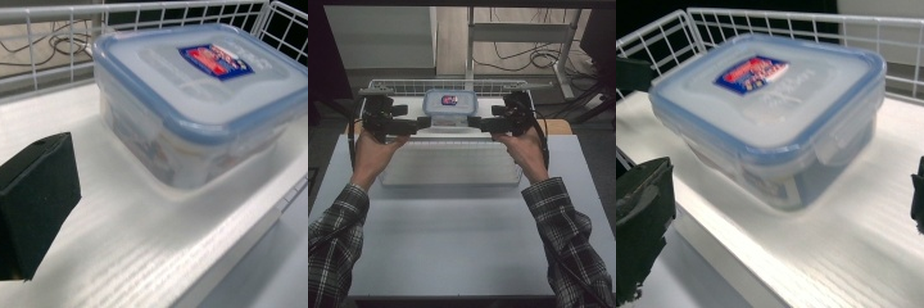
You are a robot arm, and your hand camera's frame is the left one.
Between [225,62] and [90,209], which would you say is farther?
[225,62]

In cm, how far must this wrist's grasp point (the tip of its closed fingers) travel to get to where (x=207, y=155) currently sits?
1.0

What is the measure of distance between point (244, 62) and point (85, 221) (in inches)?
5.10

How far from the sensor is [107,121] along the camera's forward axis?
0.175 meters

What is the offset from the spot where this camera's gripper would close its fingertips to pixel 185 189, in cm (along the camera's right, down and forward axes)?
(-0.3, 1.7, 3.7)

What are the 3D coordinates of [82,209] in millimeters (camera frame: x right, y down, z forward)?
(-33, 26, 133)

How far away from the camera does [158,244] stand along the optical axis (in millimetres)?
126

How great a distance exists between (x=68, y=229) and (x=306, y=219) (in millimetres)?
401

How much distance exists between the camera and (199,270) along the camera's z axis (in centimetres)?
12.0

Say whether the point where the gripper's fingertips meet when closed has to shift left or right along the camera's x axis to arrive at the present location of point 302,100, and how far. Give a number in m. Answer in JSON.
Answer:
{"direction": "right", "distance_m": 0.063}

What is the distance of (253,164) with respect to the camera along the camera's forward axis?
0.174m

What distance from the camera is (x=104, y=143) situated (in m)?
0.167

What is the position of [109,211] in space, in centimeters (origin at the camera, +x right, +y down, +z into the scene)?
(-2.1, 2.7, 13.5)

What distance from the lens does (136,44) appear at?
0.520ft

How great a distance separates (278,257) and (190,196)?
0.282 m

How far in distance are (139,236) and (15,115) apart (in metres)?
0.108

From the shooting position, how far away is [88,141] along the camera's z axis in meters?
0.166

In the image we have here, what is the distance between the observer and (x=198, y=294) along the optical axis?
11.64 inches

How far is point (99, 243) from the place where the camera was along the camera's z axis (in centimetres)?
12.2

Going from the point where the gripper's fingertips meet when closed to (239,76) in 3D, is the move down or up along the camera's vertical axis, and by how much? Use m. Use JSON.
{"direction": "up", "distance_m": 0.045}

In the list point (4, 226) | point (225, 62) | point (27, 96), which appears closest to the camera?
point (4, 226)

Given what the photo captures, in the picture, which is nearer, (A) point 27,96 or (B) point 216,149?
(B) point 216,149

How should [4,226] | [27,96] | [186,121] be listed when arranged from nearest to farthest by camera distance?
[4,226] < [186,121] < [27,96]

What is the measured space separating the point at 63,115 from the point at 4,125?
3.3 centimetres

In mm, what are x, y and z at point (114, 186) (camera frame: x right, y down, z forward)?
(-20, 17, 145)

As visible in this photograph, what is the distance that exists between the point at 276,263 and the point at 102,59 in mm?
340

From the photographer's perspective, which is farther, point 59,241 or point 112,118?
point 112,118
